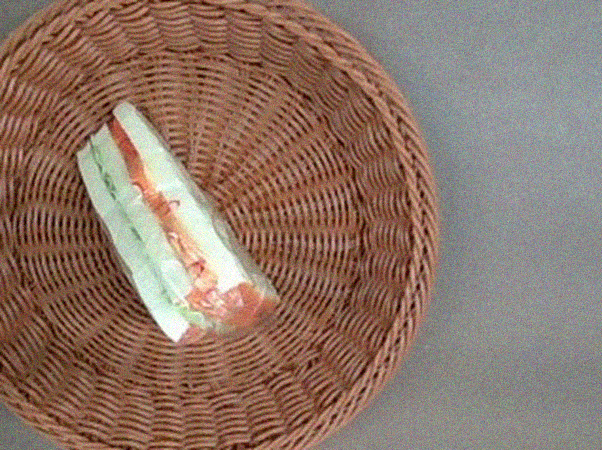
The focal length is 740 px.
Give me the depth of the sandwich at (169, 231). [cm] ~37.1 cm
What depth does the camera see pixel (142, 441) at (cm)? ~44.8 cm
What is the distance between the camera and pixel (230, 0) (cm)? ~40.4 cm
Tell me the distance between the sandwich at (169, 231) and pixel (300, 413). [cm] ~15.5 cm
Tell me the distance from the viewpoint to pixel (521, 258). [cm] ~49.6 cm
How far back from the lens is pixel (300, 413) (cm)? ~45.2 cm
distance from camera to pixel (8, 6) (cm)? ~44.6 cm
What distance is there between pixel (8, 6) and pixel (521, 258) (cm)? ~36.1 cm
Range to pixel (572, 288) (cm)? ~50.2 cm
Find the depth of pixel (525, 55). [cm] ~47.8 cm
